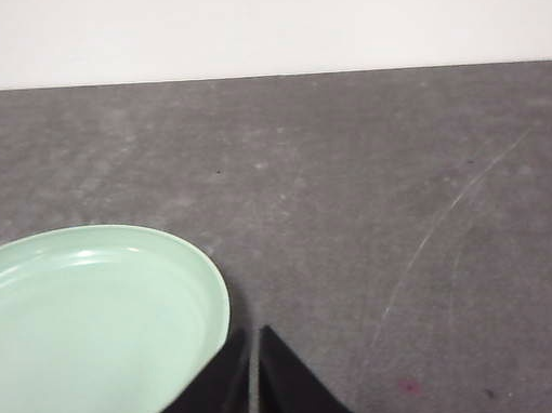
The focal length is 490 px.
Camera view: the green plate at (43,349) left or right of the gripper? Left
Along the approach axis, how far is the green plate at (43,349) ahead of the jaws? Answer in cm. 13.5 centimeters
